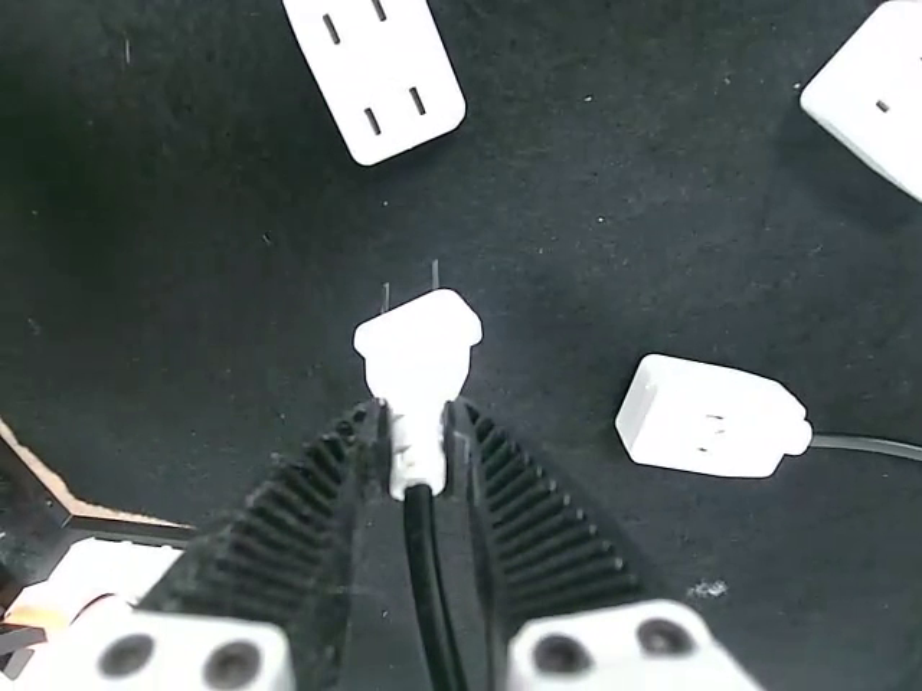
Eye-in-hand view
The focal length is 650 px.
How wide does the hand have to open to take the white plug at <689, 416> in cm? Just about 3.4 cm.
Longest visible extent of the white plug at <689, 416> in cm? Around 5.7 cm long.
